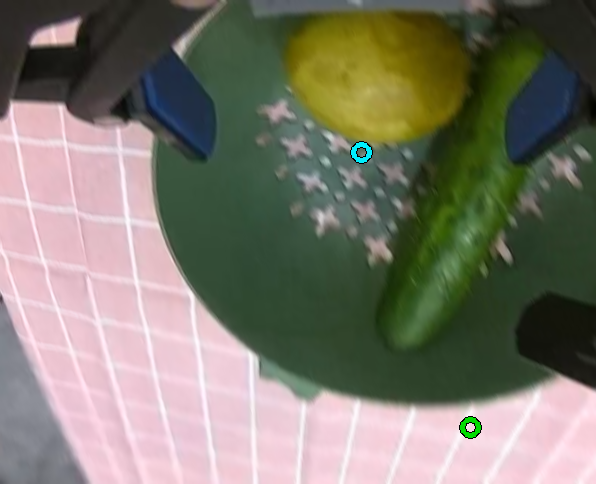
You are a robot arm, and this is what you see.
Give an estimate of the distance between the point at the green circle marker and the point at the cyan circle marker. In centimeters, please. 21.2 cm.
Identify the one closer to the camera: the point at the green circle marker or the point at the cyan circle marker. The point at the cyan circle marker.
